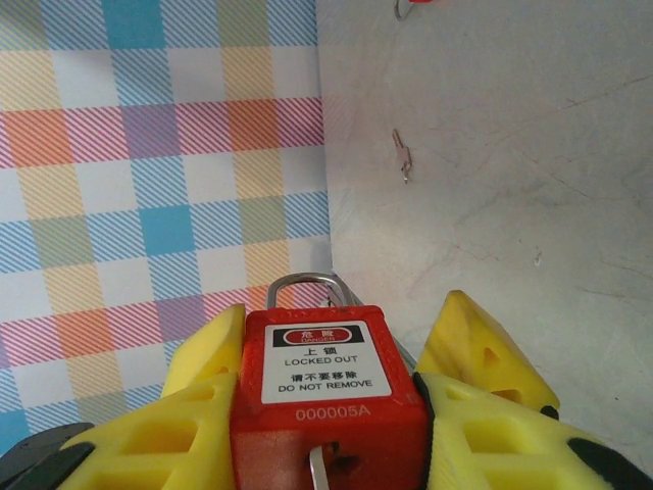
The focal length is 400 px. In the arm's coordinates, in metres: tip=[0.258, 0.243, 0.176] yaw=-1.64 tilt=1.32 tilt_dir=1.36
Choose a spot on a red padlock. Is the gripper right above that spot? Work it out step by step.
Red padlock: at (327, 383)
Where the gripper would land: (517, 362)
Gap right in the image ≈ 0.006 m, after correcting for the viewing angle (in raw pixels, the point is left of the landing spot)
Gap up in the image ≈ 0.009 m, after correcting for the viewing angle (in raw pixels, the point is below the landing spot)
Image right, in the arm's axes = (cos(yaw), sin(yaw)) = (cos(-1.64), sin(-1.64)) = (-0.069, -0.998)
Image up, in the arm's axes = (-sin(yaw), cos(yaw)) = (0.998, -0.069)
Move = gap right · image right + gap up · image up = 0.006 · (-0.069, -0.998) + 0.009 · (0.998, -0.069) = (0.009, -0.007) m
Goal = tip + move = (0.258, 0.243) + (0.009, -0.007) = (0.267, 0.236) m
Length of the move = √(0.009² + (-0.007)²) = 0.011 m
Lined up (within 0.02 m)? 0.011 < 0.02, so yes
